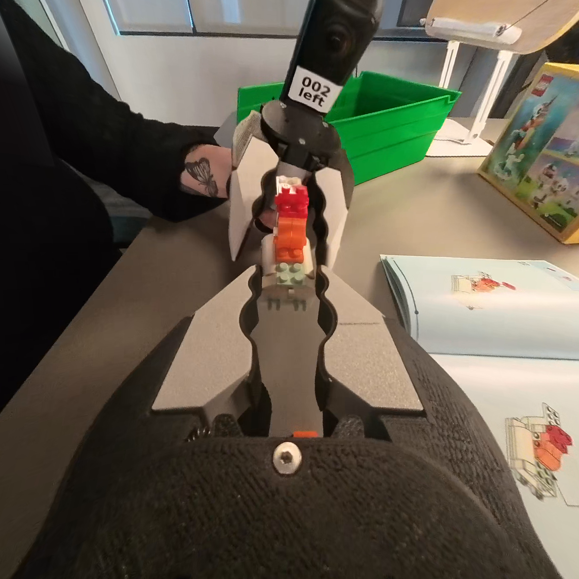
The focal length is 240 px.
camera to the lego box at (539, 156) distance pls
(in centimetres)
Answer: About 32.2 centimetres from the camera.
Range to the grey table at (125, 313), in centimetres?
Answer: I'd say 22.9 centimetres.
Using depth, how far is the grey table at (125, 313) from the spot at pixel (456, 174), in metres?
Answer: I'd say 0.529 metres.
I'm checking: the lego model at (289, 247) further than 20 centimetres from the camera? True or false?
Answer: False.
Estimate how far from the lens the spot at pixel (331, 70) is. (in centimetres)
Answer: 18.0 centimetres.
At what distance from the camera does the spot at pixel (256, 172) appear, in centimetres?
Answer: The camera is 17.5 centimetres from the spot at pixel (256, 172).
